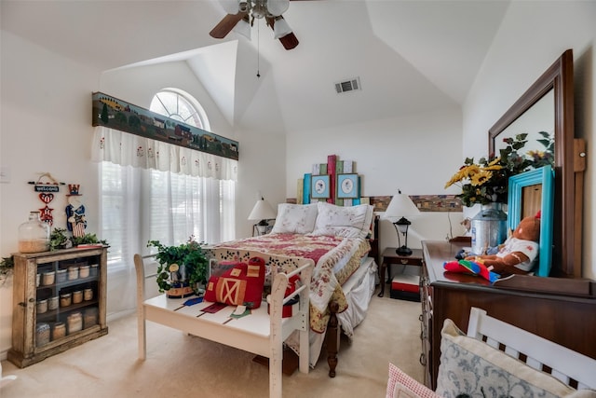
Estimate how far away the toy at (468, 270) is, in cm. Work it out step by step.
Edges: (443, 263), (500, 276)
Actual size ≈ 24.5 cm
Size in pixels = √((500 − 443)² + (276 − 263)²) = 58 px
Focal length ≈ 250 px
Depth = focal length × actual size ÷ size in pixels = 250 × 24.5 ÷ 58 = 105.6 cm
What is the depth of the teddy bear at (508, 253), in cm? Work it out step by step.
Edges: (472, 260), (539, 214)
Actual size ≈ 33.5 cm
Size in pixels = √((539 − 472)² + (260 − 214)²) = 81 px
Depth = focal length × actual size ÷ size in pixels = 250 × 33.5 ÷ 81 = 103.4 cm
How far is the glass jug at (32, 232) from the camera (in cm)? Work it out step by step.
Edges: (33, 211), (33, 253)
Actual size ≈ 32.6 cm
Size in pixels = 253 − 211 = 42 px
Depth = focal length × actual size ÷ size in pixels = 250 × 32.6 ÷ 42 = 194.0 cm
